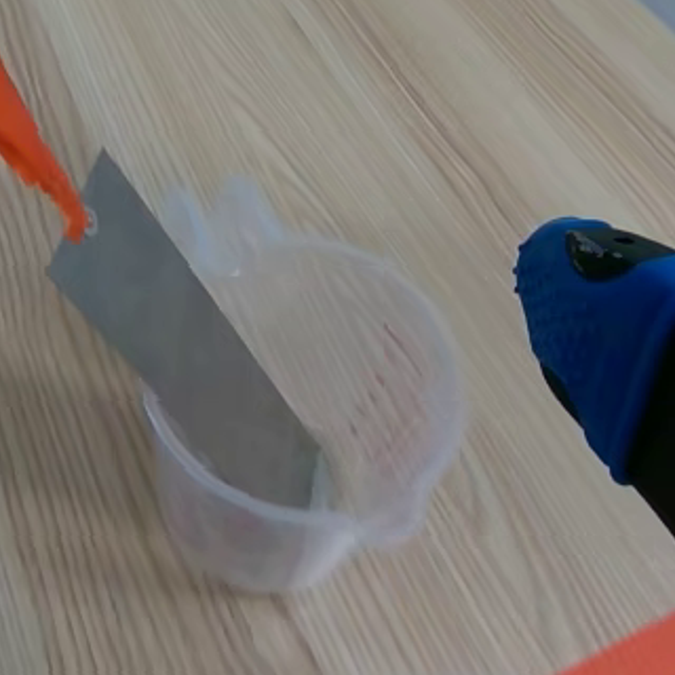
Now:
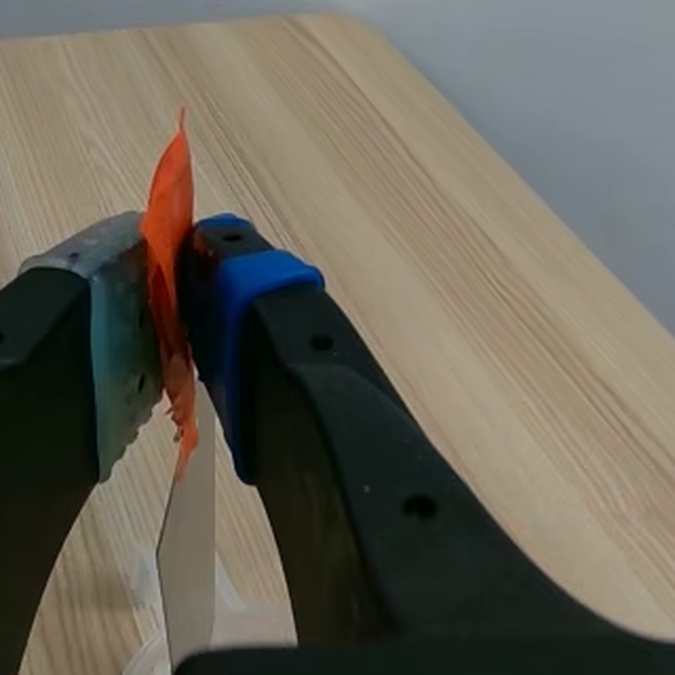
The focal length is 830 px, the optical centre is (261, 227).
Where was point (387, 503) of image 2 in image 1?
on the gripper
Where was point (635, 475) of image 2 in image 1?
out of view
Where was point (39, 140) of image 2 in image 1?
out of view
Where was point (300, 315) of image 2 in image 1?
on the gripper
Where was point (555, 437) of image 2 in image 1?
[612, 171]
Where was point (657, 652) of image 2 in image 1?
on the gripper
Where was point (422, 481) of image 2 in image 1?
on the gripper
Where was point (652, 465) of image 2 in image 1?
out of view
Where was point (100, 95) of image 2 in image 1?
out of view
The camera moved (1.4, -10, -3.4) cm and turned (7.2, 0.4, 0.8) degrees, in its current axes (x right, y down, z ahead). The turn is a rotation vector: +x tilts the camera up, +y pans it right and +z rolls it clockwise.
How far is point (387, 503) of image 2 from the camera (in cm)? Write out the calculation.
Match in image 1: it moves with the camera, so can't triangulate
Estimated depth ≈ 6.6 cm
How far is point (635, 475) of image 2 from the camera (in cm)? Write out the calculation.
Match in image 1: out of view, so can't triangulate
Estimated depth ≈ 46.9 cm
